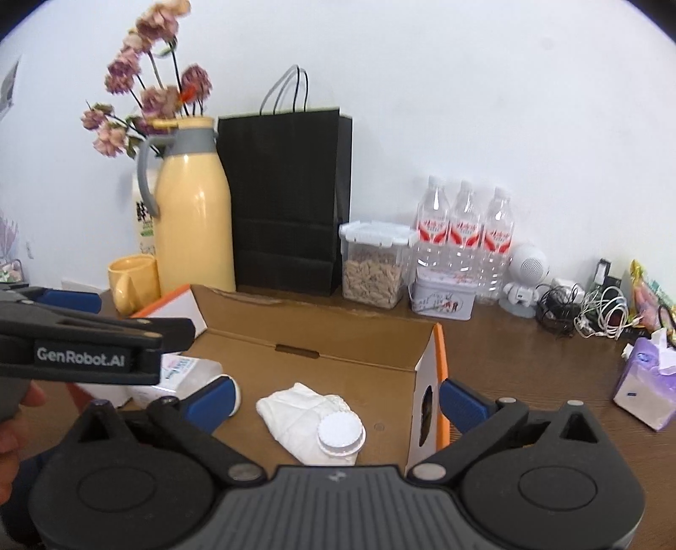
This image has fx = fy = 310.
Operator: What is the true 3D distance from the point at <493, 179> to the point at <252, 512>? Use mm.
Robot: Around 631 mm.
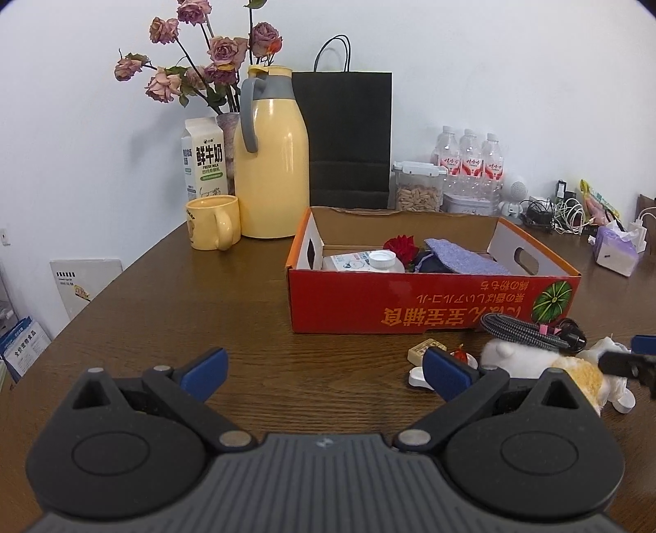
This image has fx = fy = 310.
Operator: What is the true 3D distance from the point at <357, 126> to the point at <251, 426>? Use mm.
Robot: Around 583 mm.
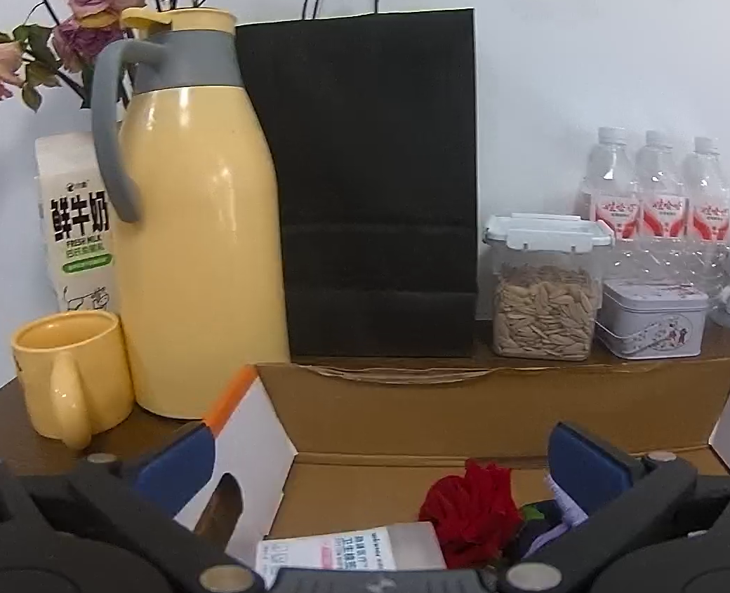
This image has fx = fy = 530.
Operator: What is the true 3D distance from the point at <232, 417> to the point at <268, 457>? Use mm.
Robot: Around 43 mm.
